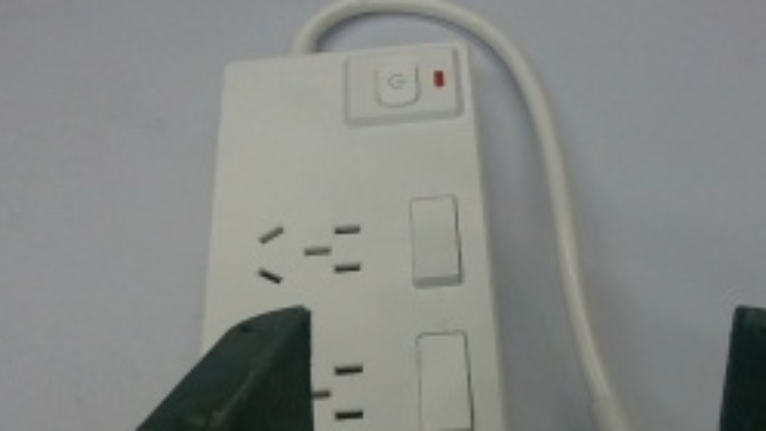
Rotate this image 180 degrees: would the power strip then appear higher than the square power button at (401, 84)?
Yes
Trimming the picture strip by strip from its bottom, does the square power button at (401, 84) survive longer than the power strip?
Yes
